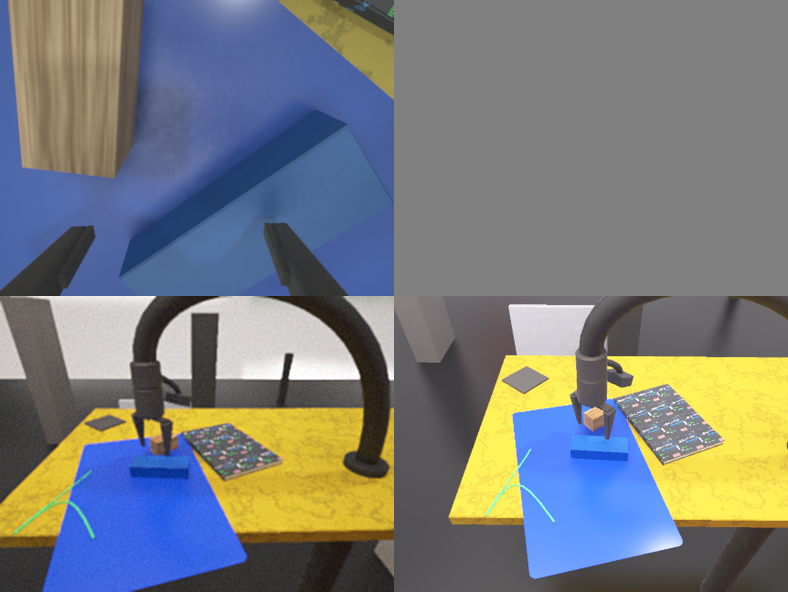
<question>Depth of the block near <236, 206> from the viewer, in cm?</question>
<answer>About 11.7 centimetres.</answer>
<question>how much left or right till im lined up with the block near <236, 206>
Give it in cm.</question>
<answer>Right 2.5 centimetres.</answer>
<question>Estimate the vertical offset, in the gripper frame, from the end-effector axis to the block near <236, 206>. Give it in cm.</question>
<answer>Up 0.6 centimetres.</answer>
